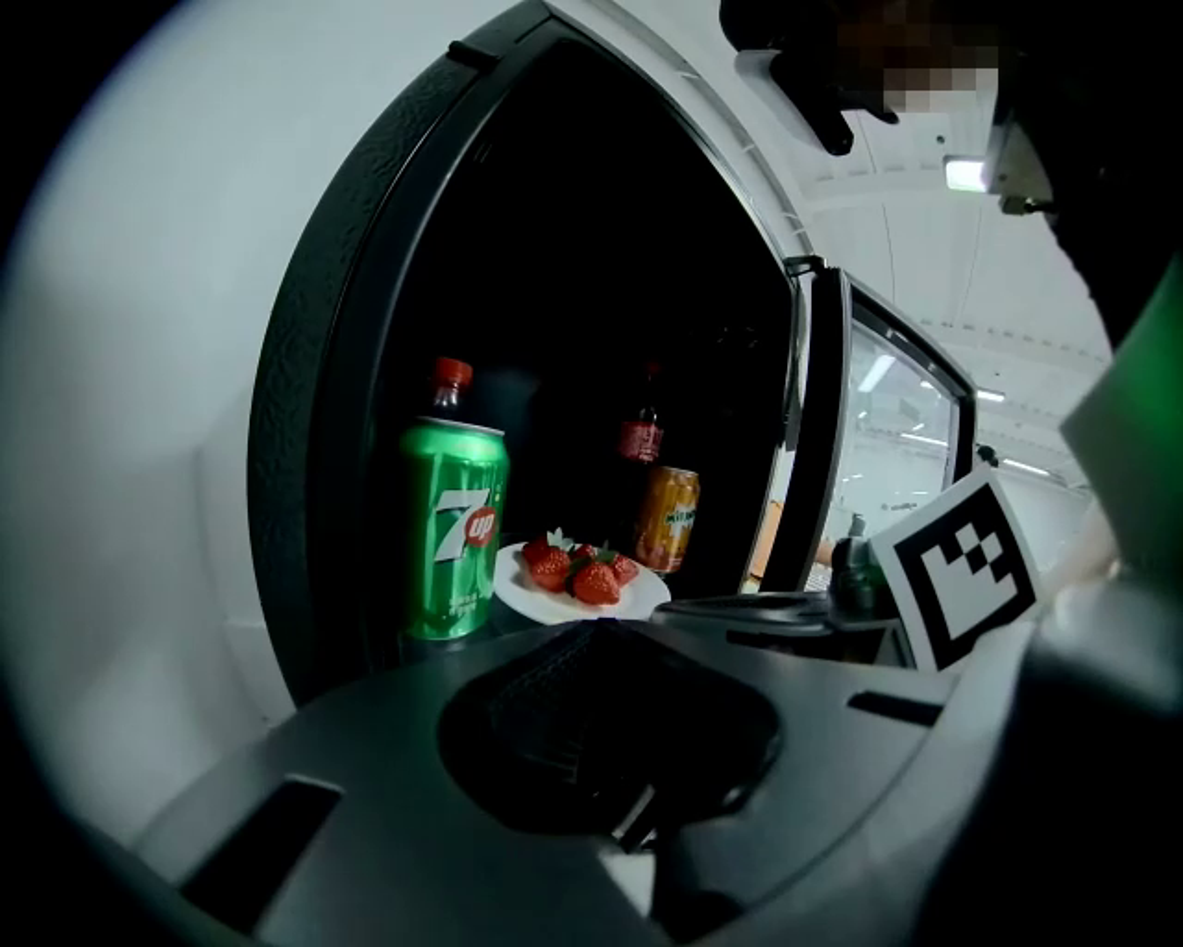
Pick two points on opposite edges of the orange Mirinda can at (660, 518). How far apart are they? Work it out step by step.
True size ≈ 5.7 cm
Endpoints: (639, 513), (691, 526)
Size in pixels = √((691 − 639)² + (526 − 513)²) = 54 px
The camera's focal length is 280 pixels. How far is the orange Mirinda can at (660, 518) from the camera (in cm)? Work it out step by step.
Distance from the camera = focal length × true size / size in pixels = 280 × 5.7 / 54 = 29.6 cm
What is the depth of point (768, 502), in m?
0.274
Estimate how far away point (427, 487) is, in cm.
10.8
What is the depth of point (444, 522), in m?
0.113
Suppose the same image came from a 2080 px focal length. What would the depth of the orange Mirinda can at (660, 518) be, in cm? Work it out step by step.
Distance from the camera = focal length × true size / size in pixels = 2080 × 5.7 / 54 = 219.6 cm
